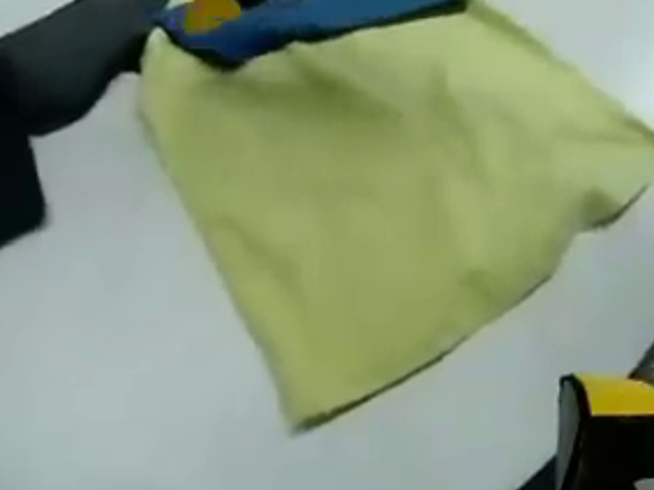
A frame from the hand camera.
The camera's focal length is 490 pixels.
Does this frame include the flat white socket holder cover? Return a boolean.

false

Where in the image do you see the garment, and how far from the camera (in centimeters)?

x=398, y=169, 27.9 centimeters

